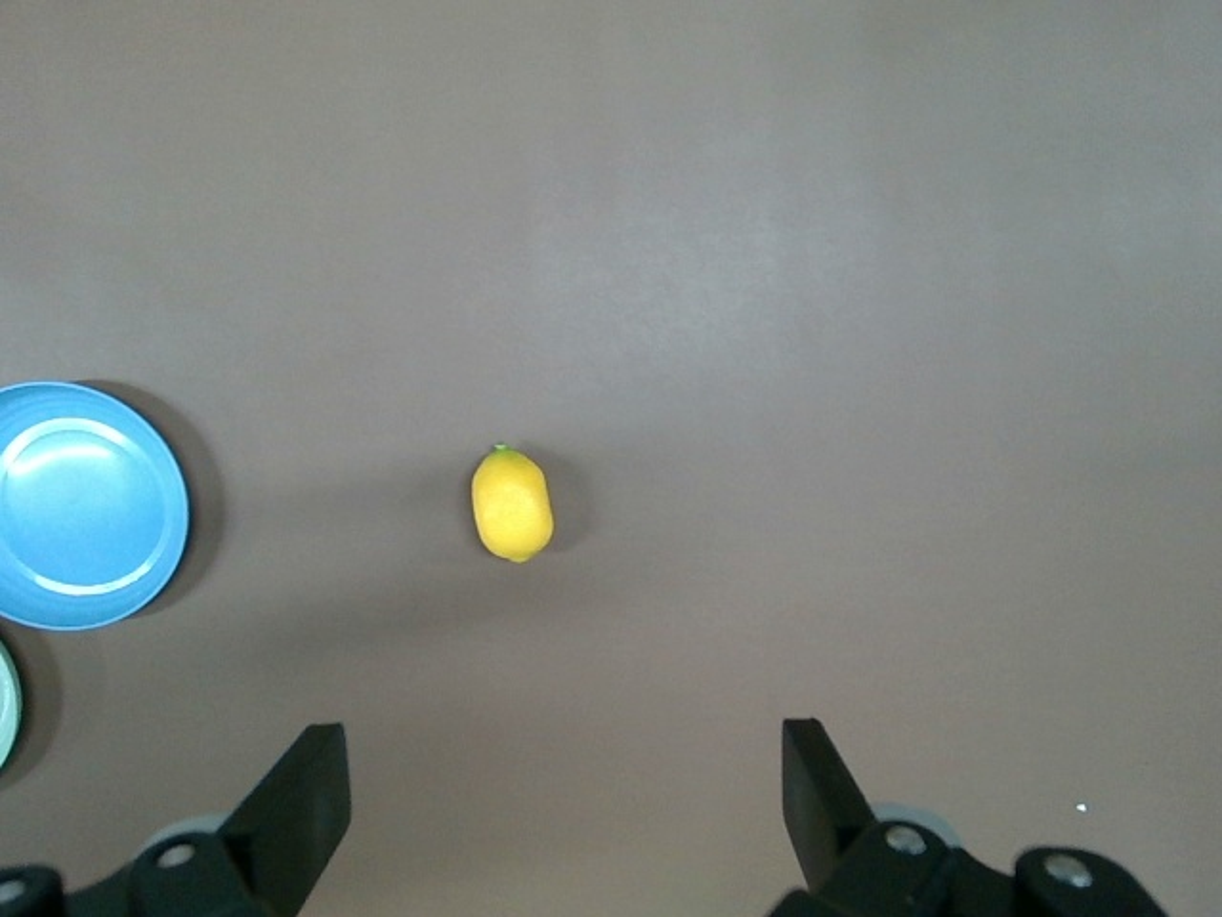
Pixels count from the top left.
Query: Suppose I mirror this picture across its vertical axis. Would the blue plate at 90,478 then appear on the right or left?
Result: right
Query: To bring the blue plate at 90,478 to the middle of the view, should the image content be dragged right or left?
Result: right
